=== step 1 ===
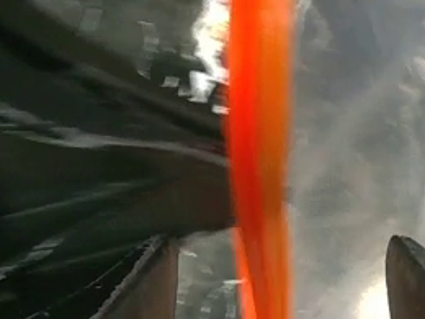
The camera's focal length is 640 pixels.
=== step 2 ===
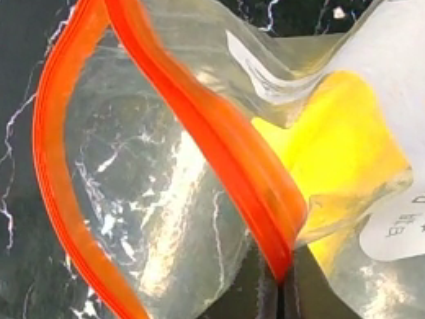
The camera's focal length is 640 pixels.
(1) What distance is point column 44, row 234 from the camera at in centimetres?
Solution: 43 centimetres
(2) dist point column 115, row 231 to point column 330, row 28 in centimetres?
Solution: 19 centimetres
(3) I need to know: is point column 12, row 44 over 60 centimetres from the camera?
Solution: no
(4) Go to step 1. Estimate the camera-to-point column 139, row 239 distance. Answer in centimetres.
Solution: 16 centimetres
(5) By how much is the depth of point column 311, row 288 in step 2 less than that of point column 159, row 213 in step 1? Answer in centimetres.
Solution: 5 centimetres
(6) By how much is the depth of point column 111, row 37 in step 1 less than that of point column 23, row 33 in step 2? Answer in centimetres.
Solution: 10 centimetres
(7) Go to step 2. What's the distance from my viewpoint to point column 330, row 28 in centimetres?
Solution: 37 centimetres
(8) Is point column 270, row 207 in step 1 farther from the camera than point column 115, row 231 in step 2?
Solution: no
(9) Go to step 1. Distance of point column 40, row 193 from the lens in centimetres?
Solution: 14 centimetres
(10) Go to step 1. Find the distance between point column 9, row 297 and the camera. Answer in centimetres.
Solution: 15 centimetres
